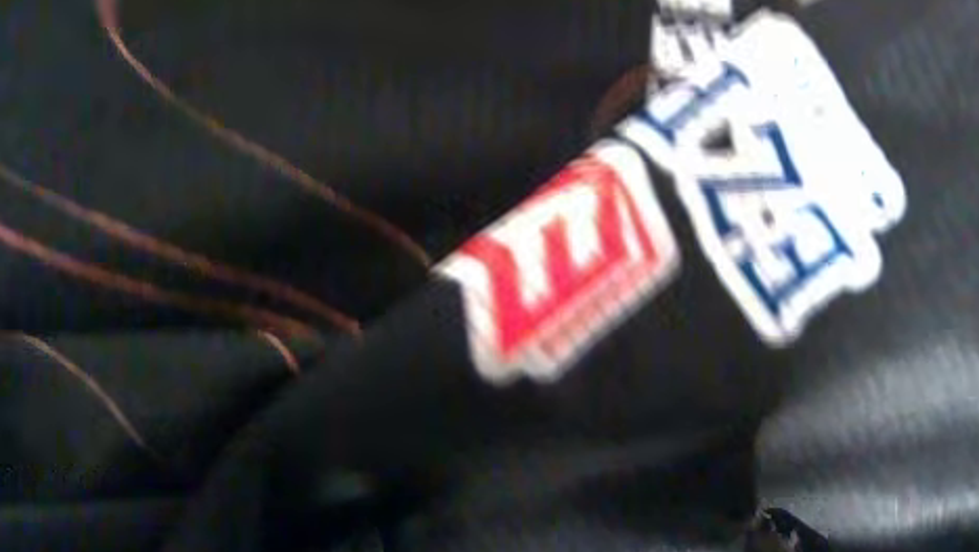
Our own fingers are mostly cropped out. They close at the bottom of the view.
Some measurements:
Question: For the next grasp on the plain black garment near (137, 475), shift left or shift right?
Answer: Left!

